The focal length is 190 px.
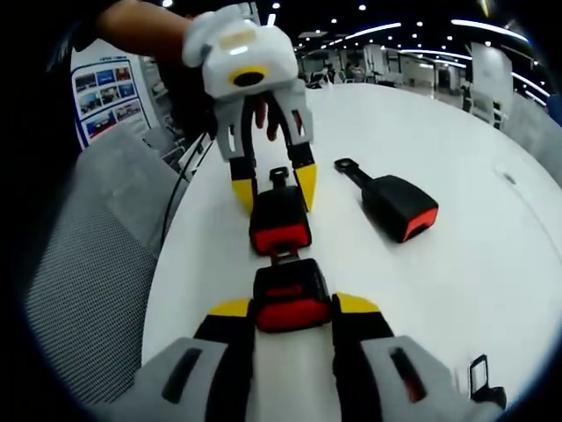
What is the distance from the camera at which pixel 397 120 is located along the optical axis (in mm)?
379

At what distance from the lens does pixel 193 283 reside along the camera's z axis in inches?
5.97

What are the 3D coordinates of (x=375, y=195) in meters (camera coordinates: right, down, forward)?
(0.083, -0.018, 0.160)

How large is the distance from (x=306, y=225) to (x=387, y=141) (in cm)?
26.5

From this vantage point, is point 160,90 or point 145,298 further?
point 160,90

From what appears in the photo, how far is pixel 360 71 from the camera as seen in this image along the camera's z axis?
12.446 ft

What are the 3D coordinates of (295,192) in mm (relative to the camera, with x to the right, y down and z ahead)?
(8, -23, 183)

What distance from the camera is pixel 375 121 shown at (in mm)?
383

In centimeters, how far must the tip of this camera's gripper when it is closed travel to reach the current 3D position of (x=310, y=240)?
5.2

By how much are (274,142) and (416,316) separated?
37.0cm

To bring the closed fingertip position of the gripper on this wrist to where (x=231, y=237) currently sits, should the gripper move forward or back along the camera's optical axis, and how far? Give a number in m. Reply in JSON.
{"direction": "forward", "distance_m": 0.062}

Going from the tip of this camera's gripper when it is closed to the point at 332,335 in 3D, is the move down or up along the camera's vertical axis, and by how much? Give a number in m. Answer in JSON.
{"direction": "down", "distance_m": 0.018}

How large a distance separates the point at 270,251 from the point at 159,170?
268 millimetres

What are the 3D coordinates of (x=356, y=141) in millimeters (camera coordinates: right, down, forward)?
(128, -136, 306)

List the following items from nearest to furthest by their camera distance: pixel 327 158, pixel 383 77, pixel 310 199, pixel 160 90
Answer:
pixel 310 199 < pixel 327 158 < pixel 160 90 < pixel 383 77

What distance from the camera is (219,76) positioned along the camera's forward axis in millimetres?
97

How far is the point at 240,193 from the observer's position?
0.182 meters

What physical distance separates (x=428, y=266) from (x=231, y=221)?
0.205 metres

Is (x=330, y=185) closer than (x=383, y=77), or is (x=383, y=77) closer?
(x=330, y=185)

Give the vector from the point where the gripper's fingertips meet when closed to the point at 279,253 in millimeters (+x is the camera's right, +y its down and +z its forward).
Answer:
(-10, -30, 24)

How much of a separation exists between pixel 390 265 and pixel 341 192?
0.106 meters

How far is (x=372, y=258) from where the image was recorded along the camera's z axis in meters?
0.139

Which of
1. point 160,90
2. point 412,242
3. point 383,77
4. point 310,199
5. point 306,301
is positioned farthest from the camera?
point 383,77

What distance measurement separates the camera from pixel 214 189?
271 mm

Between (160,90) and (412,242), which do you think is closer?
(412,242)

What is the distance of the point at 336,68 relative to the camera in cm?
416.6

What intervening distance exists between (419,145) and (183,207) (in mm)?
428
